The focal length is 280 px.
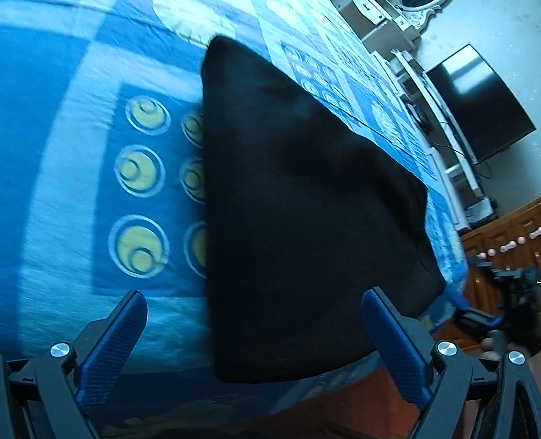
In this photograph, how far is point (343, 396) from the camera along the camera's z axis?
0.886 metres

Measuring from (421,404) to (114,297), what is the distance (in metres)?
0.139

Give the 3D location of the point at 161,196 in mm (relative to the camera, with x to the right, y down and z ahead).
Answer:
(-68, -14, 166)

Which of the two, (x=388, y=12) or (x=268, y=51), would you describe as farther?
(x=388, y=12)

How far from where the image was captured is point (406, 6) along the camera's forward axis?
6.357ft

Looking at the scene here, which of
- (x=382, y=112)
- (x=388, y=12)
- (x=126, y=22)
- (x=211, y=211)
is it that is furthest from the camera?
(x=388, y=12)

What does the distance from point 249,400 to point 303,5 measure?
959mm

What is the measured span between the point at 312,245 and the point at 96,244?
139 mm

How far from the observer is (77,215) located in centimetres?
12.5

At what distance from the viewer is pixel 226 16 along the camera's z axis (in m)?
0.329

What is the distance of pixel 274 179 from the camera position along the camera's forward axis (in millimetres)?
195

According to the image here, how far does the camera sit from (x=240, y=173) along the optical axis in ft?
0.587

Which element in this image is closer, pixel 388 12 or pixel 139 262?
pixel 139 262

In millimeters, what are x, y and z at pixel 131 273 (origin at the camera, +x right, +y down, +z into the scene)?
(-74, 29, 135)

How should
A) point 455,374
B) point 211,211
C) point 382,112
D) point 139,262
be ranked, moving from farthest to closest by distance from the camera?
point 382,112 > point 211,211 > point 139,262 > point 455,374

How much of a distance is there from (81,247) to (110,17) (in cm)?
23.0

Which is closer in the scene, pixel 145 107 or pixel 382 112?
pixel 145 107

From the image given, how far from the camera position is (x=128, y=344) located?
0.294 feet

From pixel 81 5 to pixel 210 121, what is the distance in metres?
0.204

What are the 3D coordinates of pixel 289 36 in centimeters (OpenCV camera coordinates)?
(4.1, -34.1, 44.3)

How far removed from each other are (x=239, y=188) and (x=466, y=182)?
5.808 ft

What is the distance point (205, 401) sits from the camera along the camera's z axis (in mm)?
175

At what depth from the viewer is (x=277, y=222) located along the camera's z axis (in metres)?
0.183
